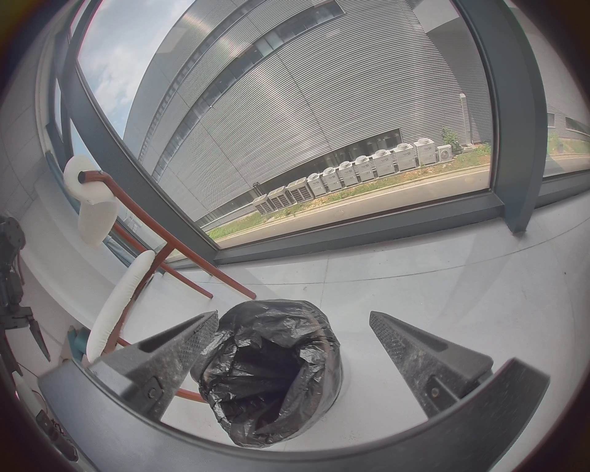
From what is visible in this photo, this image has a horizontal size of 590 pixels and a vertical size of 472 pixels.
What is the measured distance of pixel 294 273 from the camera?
61.9cm

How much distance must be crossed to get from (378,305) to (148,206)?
1139 millimetres

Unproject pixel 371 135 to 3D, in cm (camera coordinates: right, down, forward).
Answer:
(20.6, -27.0, 35.6)

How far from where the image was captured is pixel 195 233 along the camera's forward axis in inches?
35.64

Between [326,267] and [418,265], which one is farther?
[326,267]

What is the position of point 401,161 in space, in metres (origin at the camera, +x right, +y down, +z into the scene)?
(0.306, -0.214, 0.377)

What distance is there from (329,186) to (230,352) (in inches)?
20.35

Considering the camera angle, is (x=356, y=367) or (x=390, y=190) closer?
(x=356, y=367)

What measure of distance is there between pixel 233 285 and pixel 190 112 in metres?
0.648

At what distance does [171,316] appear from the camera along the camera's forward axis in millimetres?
902

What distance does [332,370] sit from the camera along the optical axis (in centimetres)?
14.7

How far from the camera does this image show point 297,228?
2.252ft

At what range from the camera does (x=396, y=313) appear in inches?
13.18

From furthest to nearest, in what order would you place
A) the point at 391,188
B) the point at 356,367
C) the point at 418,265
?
the point at 391,188 → the point at 418,265 → the point at 356,367

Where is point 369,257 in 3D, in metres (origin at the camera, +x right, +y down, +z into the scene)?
(0.248, 0.068, 0.492)

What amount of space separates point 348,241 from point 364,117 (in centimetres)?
38.7

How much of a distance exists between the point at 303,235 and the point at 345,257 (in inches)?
7.90

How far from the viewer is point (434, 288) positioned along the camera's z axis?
31.5 cm

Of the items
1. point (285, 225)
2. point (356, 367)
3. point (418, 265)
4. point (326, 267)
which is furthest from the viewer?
point (285, 225)

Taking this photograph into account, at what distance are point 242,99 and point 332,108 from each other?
258 mm

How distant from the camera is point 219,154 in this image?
514mm

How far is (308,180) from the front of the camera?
1.673ft

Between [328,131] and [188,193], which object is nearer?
[328,131]
